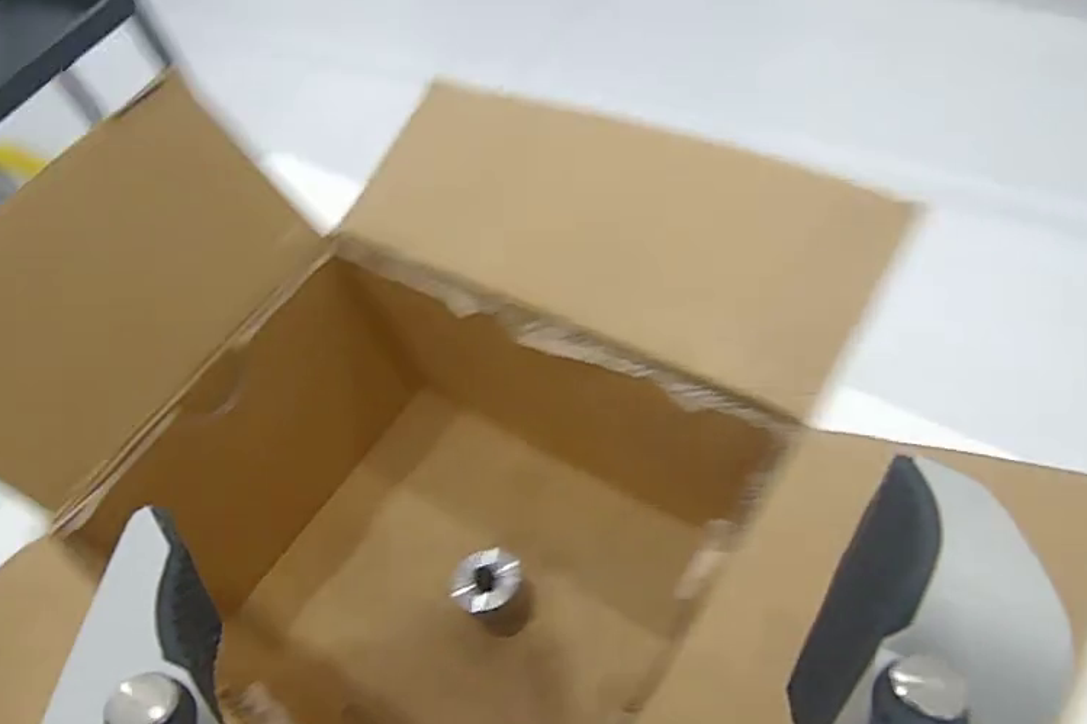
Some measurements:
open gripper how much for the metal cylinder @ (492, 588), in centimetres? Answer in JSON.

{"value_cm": 5.4}

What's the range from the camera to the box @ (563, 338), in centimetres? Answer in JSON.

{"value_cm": 35.6}

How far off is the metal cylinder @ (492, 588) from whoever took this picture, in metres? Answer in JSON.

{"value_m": 0.418}

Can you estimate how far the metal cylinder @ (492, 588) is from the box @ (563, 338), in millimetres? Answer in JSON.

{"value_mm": 159}

